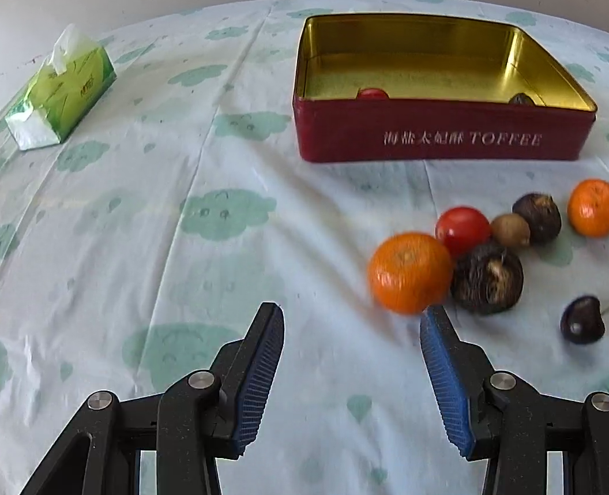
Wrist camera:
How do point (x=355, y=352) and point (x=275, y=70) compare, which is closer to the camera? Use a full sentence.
Comparing point (x=355, y=352) with point (x=275, y=70), the nearer to the camera is point (x=355, y=352).
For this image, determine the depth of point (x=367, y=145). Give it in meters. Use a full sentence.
Measured from the camera, point (x=367, y=145) is 0.227 metres away.
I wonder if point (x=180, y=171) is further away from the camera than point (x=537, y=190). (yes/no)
yes
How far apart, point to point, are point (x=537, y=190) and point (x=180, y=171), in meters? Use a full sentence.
Measured point to point, point (x=537, y=190) and point (x=180, y=171) are 0.267 metres apart.
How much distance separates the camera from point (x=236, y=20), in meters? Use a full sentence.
From where the picture was taken, point (x=236, y=20) is about 0.449 metres away.
